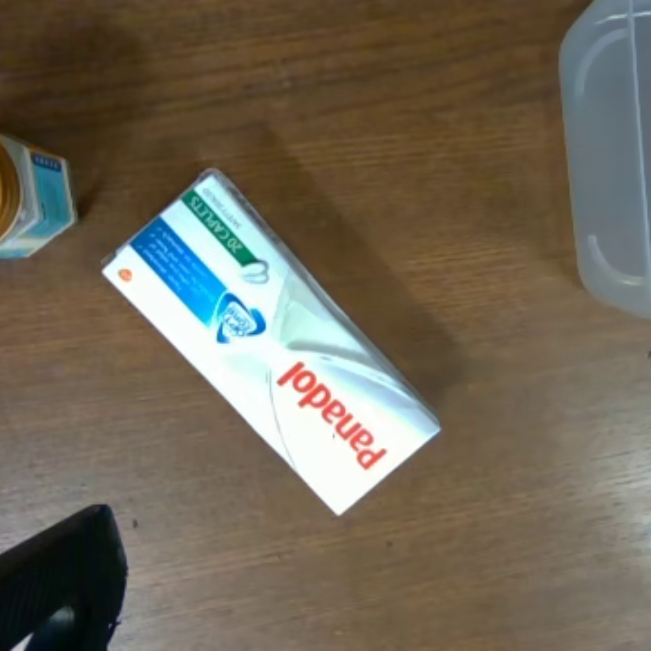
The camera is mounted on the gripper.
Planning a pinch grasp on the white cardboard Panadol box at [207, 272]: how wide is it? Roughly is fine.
0.05 meters or so.
